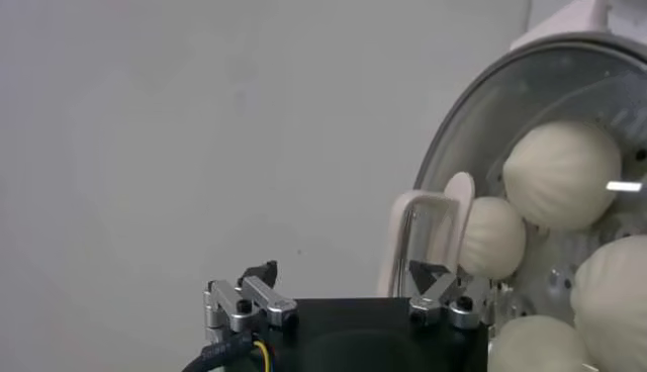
- Estimate how far the steamer at [455, 152] lies from the baozi at [561, 175] in the physical scene. [centimeters] Roughly is fine.
= 12
- how far away is the spot at pixel [570, 268] from the spot at pixel [442, 128]
[centimeters] Roughly is fine.
= 16
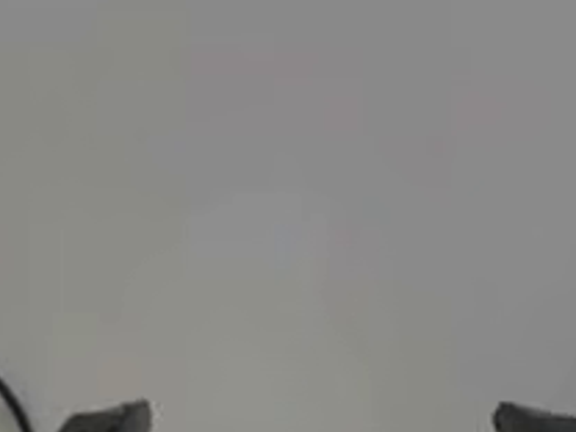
- Estimate how far the spot at pixel [344, 325] lies from the spot at pixel [87, 145] in the physical scene. [centimeters] Roughly is fine.
= 21
- how far away is the spot at pixel [192, 159] from the spot at pixel [322, 56]
[centimeters] Roughly is fine.
= 11
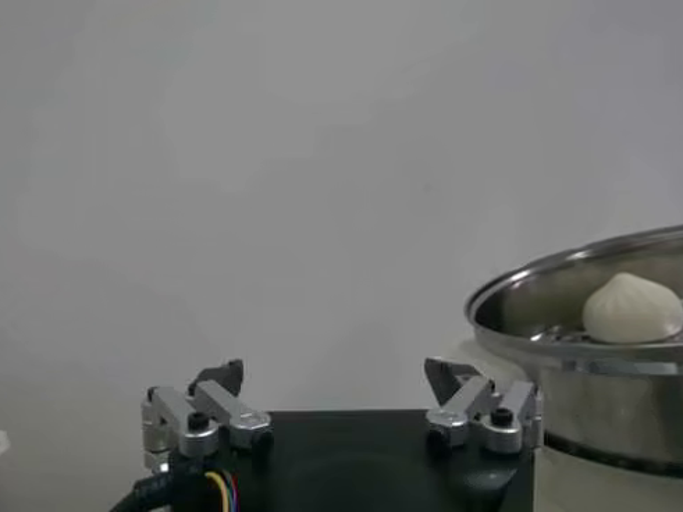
- Estimate how far the steamer at [641, 405] lies from the baozi at [630, 309] in the physical scene. [centimeters] Roughly is fine.
= 19
- how far away is the spot at pixel [49, 21] from the spot at pixel [13, 162]
[centimeters] Roughly is fine.
= 20
